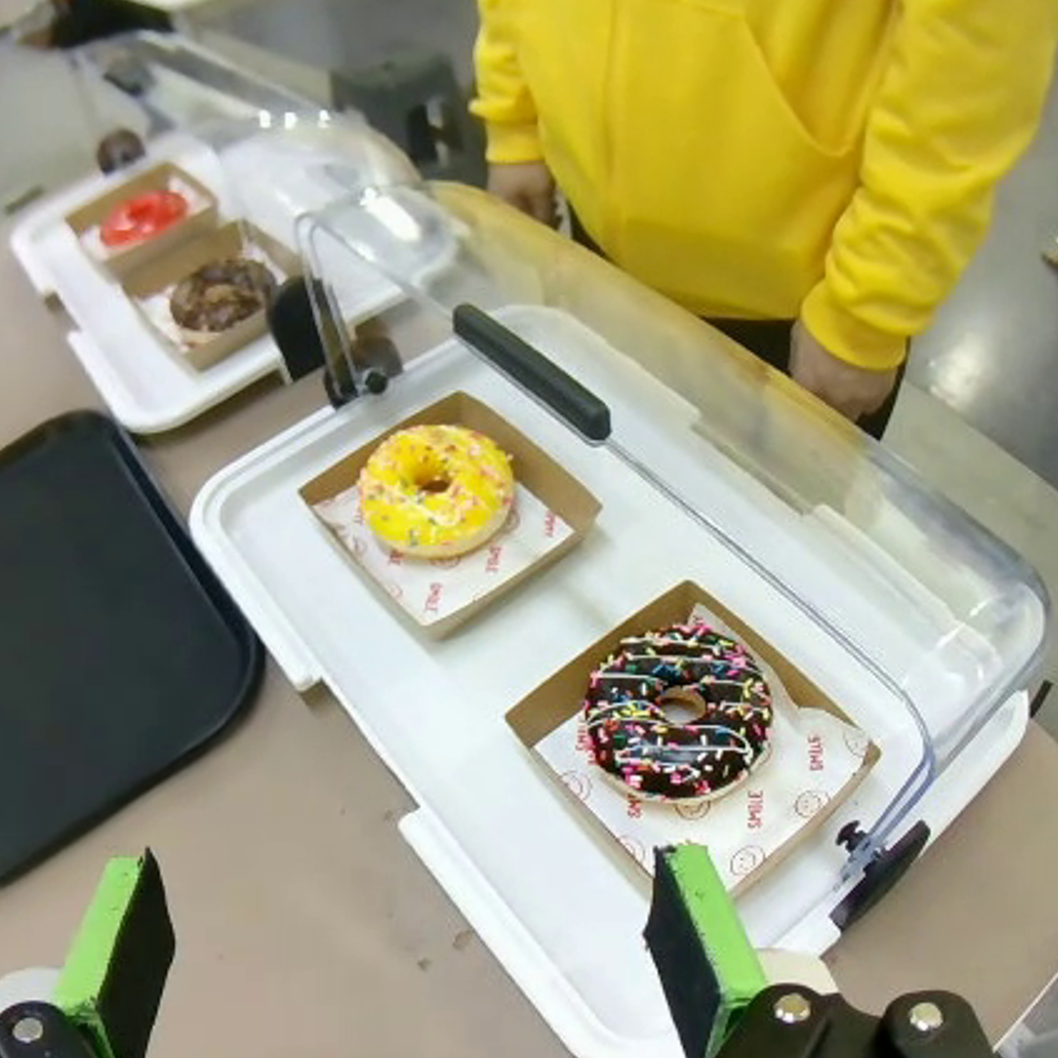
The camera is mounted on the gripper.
Operator: Width of the donut near (696, 671) please. Report lengths in centimeters.
Robot: 9.2 centimetres
Operator: nearer the camera? the white tray near (556, 904) or the black tray near (51, 646)
Robot: the white tray
Operator: Work out how far the donut near (696, 671) is from the camera's viewpoint. Report lengths in centimeters.
Robot: 43.1 centimetres
